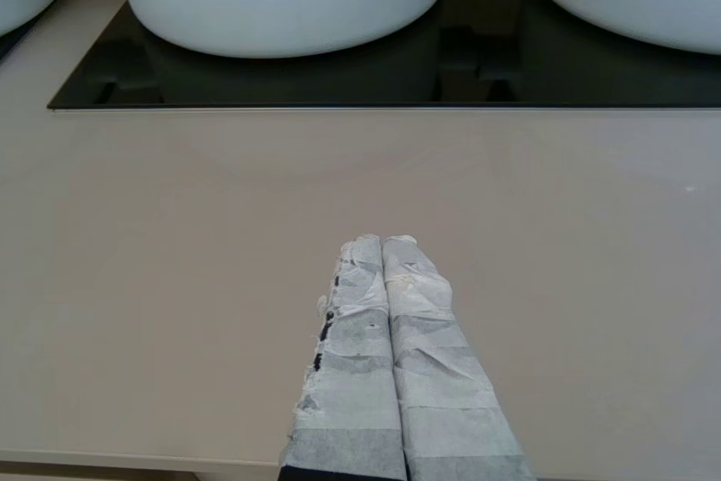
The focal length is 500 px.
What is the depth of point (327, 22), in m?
0.410
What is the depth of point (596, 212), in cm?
31.0
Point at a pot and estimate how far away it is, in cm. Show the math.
Position in the image: (224, 28)
Edge pixels: (149, 29), (398, 29)
Apparent span = 398 - 149 = 249 px
Real span ≈ 22.2 cm
Distance from the camera = focal length × real span / apparent span = 500 × 22.2 / 249 = 44.6 cm
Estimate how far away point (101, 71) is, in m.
0.444
